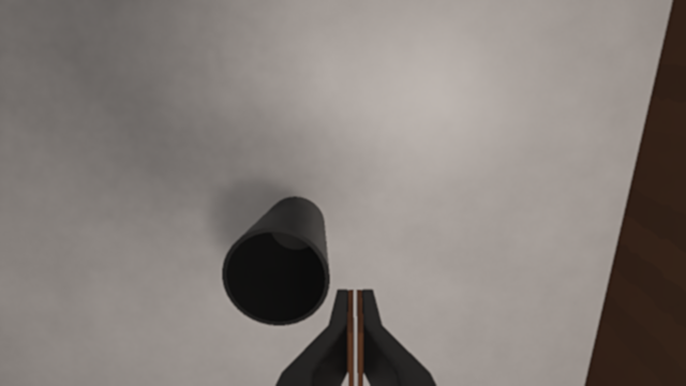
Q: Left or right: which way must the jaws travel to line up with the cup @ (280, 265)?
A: Left
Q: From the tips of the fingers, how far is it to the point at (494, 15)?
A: 27.0 centimeters
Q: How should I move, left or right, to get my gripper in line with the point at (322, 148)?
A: Left
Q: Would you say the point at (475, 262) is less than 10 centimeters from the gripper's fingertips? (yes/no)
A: No
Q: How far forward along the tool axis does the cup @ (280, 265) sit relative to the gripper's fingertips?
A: 18.8 centimeters
